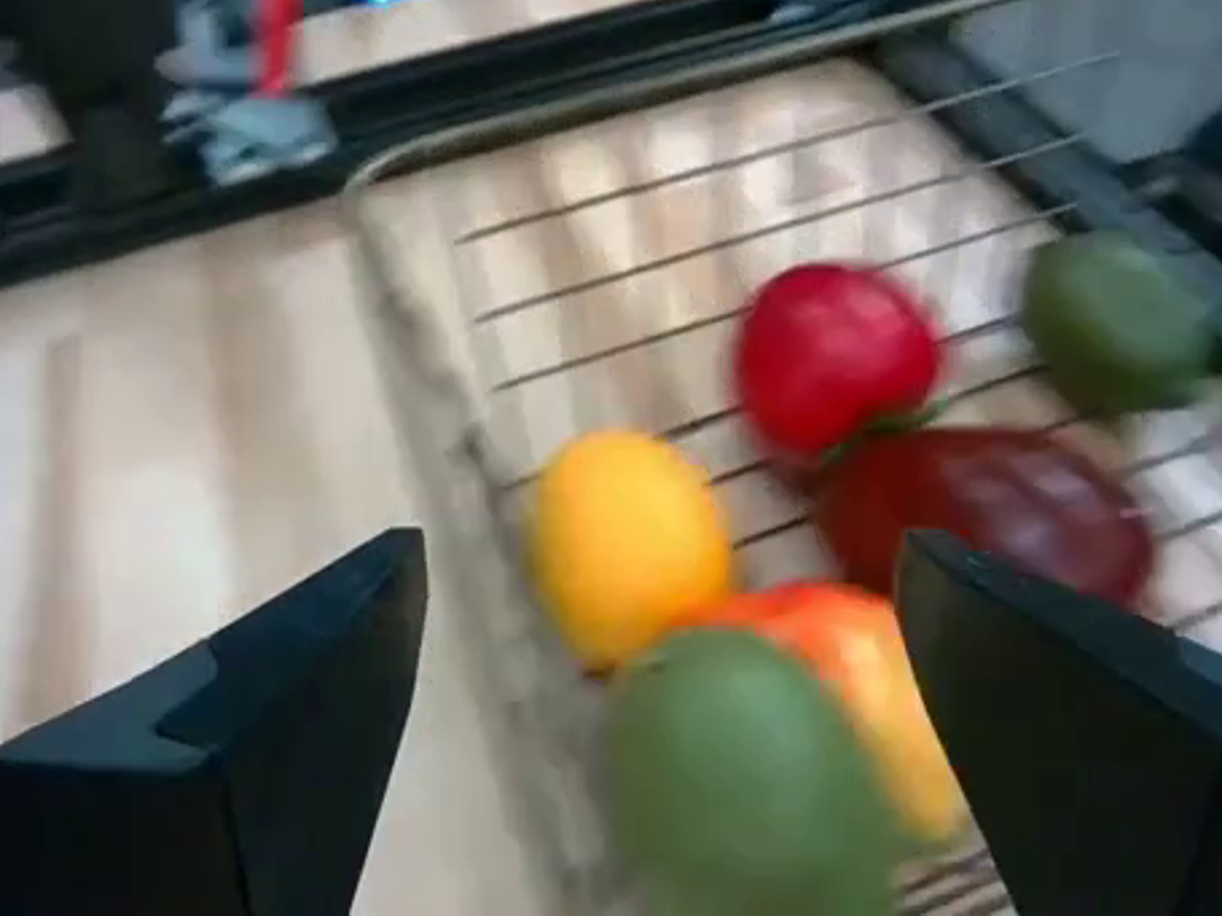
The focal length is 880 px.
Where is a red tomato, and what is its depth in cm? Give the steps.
Pixel: (839, 355)
Endpoints: (739, 392), (919, 309)
Apparent size = √((919 - 739)² + (392 - 309)²) = 198 px
Real size ≈ 5.9 cm
Depth = focal length × real size / apparent size = 880 × 5.9 / 198 = 26.2 cm
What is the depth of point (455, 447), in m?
0.320
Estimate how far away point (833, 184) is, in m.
0.406
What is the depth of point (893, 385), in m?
0.255
